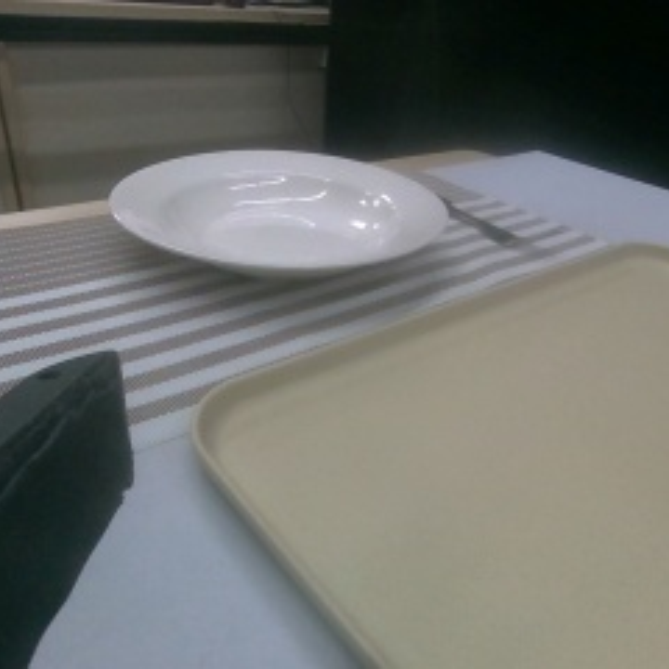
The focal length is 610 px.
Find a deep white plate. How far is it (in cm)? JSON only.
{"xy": [263, 213], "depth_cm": 44.4}
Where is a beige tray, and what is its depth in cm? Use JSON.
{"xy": [452, 461], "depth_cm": 23.9}
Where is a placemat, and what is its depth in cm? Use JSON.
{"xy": [4, 299], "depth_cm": 31.9}
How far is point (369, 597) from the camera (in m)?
0.183
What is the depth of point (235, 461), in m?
0.229
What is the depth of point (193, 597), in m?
0.182
